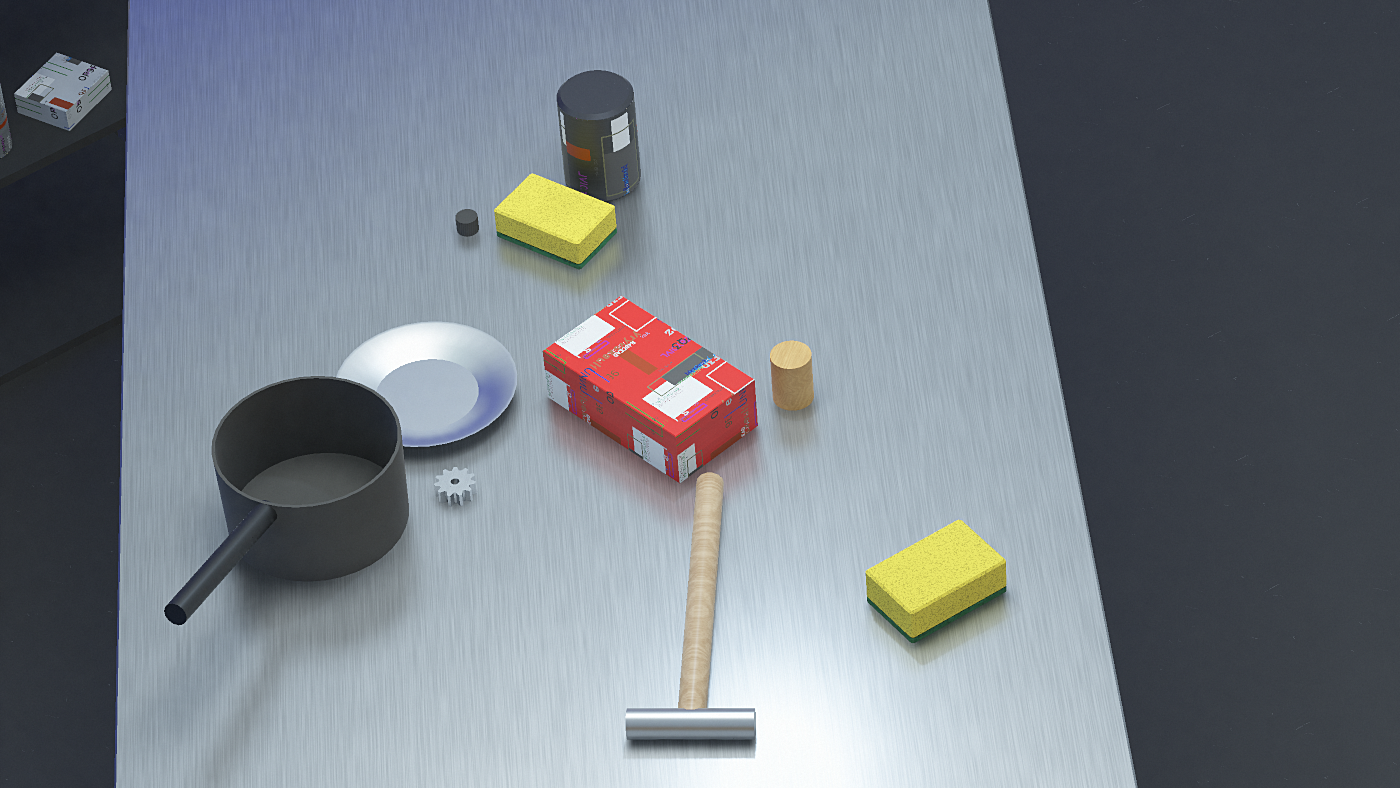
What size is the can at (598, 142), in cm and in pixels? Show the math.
Physical size ≈ 12.8 cm
Opposite edges: (592, 70), (604, 201)
Size in the image = sqrt((604 - 592)^2 + (201 - 70)^2) = 132 px
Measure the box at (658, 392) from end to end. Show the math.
Physical size ≈ 18.7 cm
Opposite edges: (567, 333), (734, 442)
Size in the image = sqrt((734 - 567)^2 + (442 - 333)^2) = 199 px
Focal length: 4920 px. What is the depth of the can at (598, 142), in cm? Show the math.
Distance = focal length * physical size / size in the image = 4920 * 12.8 / 132 = 477.1 cm
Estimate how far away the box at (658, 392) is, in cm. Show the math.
Distance = focal length * physical size / size in the image = 4920 * 18.7 / 199 = 462.3 cm
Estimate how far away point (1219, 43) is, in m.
6.319
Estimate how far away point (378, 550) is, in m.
4.400
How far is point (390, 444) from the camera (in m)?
4.449
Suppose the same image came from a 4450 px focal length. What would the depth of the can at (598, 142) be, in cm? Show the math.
Distance = focal length * physical size / size in the image = 4450 * 12.8 / 132 = 431.5 cm
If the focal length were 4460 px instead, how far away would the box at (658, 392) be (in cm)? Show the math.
Distance = focal length * physical size / size in the image = 4460 * 18.7 / 199 = 419.1 cm
